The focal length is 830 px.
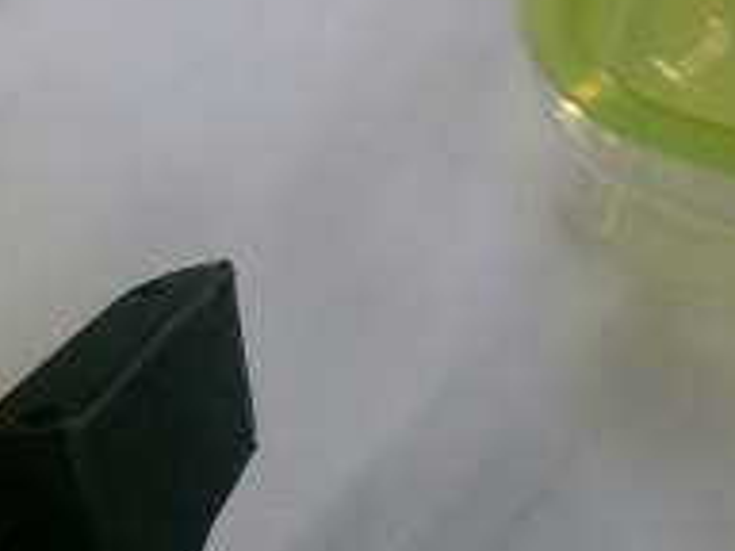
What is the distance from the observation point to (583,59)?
0.178 m

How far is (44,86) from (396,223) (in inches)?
3.17

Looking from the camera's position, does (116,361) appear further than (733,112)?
No

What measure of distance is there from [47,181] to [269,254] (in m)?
0.047

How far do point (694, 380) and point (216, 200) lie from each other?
3.82 inches

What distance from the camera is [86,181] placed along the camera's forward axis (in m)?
0.174

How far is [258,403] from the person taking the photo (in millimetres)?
147

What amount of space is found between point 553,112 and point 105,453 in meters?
0.127

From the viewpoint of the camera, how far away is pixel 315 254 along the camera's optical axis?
0.161 m

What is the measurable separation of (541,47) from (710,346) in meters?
0.076

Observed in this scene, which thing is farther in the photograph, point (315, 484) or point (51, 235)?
point (51, 235)

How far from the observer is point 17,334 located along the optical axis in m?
0.158

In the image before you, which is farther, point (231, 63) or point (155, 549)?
point (231, 63)

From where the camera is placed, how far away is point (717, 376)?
0.142 metres

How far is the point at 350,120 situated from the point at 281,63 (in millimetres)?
22

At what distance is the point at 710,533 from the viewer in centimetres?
12.8

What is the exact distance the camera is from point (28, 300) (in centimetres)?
16.1

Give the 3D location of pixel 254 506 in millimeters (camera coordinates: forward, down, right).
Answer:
(138, 38, -18)

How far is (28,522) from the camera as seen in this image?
7.2 centimetres

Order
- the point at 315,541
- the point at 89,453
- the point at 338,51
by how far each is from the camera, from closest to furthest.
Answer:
the point at 89,453
the point at 315,541
the point at 338,51

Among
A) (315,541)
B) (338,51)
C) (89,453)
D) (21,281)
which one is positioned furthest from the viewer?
(338,51)

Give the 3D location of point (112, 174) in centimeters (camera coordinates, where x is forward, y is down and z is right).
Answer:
(17.4, -1.9, -4.9)

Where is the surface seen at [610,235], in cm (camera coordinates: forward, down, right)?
(15.8, -0.8, 4.8)
